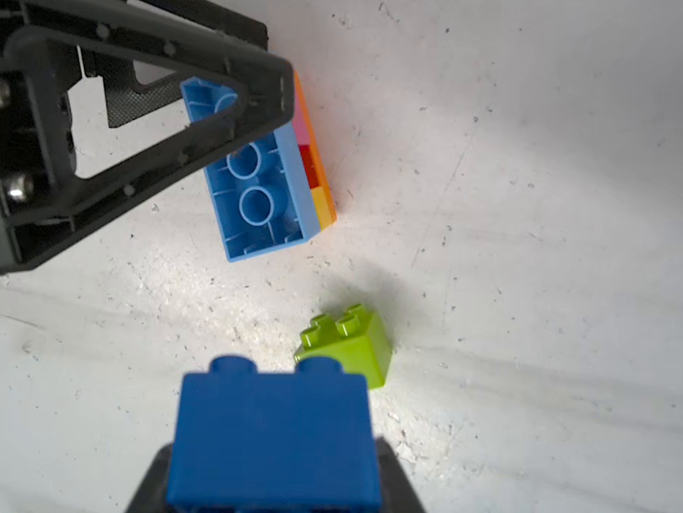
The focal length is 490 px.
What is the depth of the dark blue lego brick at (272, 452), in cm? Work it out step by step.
Real size ~ 3.1 cm
Endpoints: (172, 447), (376, 459)
Apparent size = sqrt((376 - 172)**2 + (459 - 447)**2) = 204 px
Distance = focal length * real size / apparent size = 490 * 3.1 / 204 = 7.4 cm
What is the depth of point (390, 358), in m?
0.215
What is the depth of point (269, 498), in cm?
7.1
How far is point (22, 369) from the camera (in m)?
0.287
